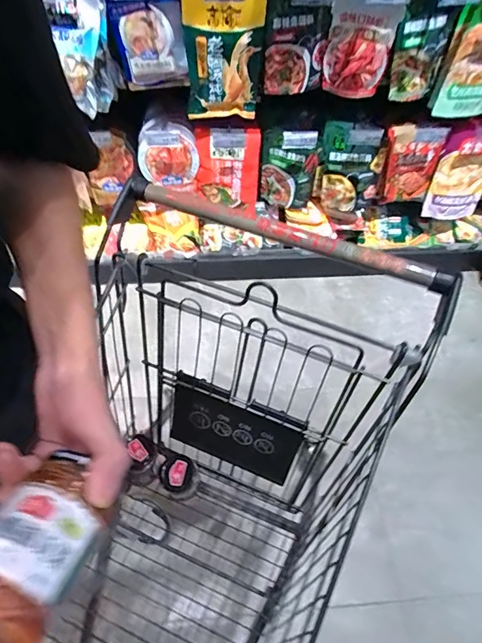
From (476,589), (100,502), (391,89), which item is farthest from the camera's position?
(391,89)

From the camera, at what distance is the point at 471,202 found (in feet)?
4.408

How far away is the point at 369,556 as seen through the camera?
1060mm

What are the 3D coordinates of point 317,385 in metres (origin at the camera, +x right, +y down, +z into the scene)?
(0.105, 0.088, 0.549)

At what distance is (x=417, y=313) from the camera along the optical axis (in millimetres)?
1451

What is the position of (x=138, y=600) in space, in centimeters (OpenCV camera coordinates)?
(-17.1, 46.8, 67.0)

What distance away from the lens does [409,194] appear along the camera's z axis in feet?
4.448

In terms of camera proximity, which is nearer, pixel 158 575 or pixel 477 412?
pixel 158 575

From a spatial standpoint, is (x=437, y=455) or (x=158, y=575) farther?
(x=437, y=455)

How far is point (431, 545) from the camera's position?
107.4 centimetres

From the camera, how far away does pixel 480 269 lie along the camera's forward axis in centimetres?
152.6

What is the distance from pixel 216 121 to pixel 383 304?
0.881 metres

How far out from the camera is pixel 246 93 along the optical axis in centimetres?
105.9

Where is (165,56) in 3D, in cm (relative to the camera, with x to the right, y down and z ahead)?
(-19.1, -67.0, 101.2)

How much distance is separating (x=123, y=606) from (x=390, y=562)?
2.375 feet

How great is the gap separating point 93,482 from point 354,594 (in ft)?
3.314

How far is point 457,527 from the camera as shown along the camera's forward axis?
3.588 ft

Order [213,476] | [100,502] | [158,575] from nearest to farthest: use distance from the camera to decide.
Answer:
[100,502] → [158,575] → [213,476]

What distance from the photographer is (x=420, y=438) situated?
1.241 m

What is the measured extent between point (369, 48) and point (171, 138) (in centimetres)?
54.8

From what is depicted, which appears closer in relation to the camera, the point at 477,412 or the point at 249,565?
the point at 249,565

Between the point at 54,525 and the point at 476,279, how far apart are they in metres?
1.682

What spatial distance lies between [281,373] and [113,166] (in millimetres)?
974
